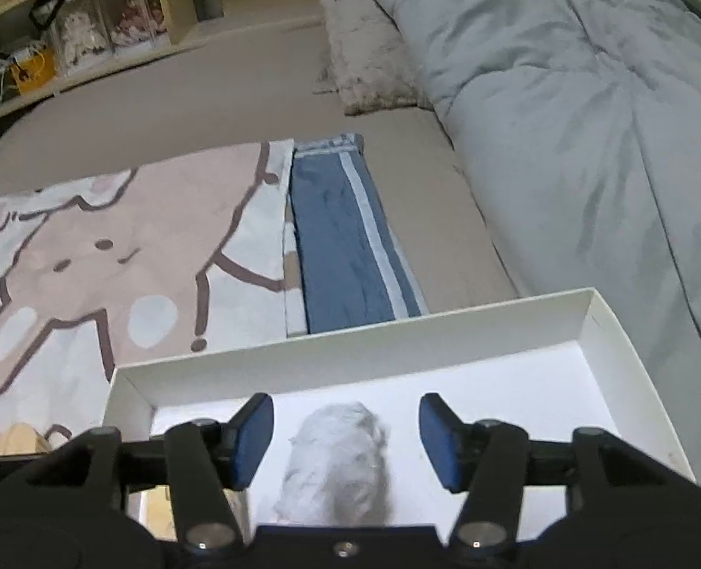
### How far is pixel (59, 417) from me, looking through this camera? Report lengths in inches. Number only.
12.2

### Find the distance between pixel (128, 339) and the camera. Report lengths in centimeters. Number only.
35.8

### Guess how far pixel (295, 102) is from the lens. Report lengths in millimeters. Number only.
694

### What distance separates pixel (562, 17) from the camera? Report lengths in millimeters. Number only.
441

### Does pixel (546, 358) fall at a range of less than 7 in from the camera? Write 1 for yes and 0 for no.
0

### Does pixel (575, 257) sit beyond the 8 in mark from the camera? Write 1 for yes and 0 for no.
1

